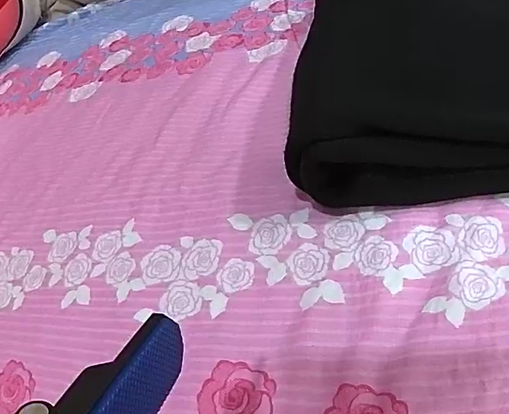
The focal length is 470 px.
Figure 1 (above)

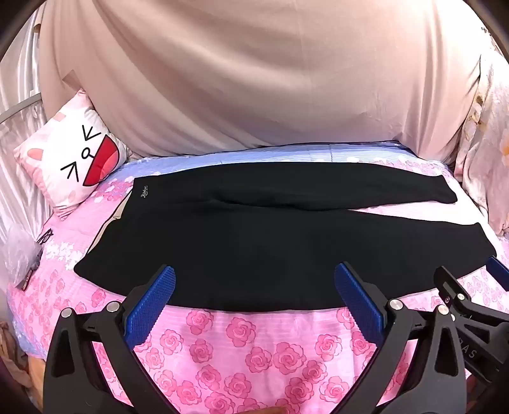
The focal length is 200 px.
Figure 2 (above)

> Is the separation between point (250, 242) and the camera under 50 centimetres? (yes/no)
yes
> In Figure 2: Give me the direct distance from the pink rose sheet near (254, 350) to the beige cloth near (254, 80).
Looks like 44.1 centimetres.
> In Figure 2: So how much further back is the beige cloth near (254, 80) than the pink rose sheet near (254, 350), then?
by 16.1 centimetres
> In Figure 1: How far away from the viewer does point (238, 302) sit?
The camera is 22.8 centimetres from point (238, 302).
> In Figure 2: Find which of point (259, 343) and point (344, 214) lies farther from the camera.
It would be point (344, 214).
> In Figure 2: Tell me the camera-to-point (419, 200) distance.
Roughly 29.4 centimetres.
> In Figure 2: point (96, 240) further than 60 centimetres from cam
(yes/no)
no
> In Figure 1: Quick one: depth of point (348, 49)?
25.5 centimetres.
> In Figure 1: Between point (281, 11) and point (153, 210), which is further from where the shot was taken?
Point (281, 11), it's more distant.
